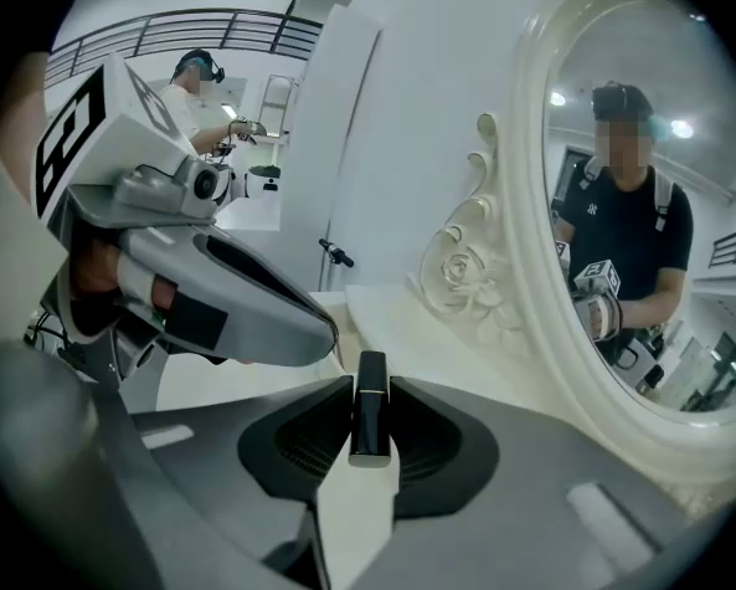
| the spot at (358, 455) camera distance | 7.5 centimeters |
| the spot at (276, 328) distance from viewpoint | 7.1 centimeters |
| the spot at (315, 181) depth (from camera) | 77.9 centimeters |
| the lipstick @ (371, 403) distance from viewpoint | 9.8 centimeters |
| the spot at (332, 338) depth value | 9.3 centimeters |
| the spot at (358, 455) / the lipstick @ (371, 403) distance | 2.9 centimeters |
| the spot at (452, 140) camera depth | 28.1 centimeters |
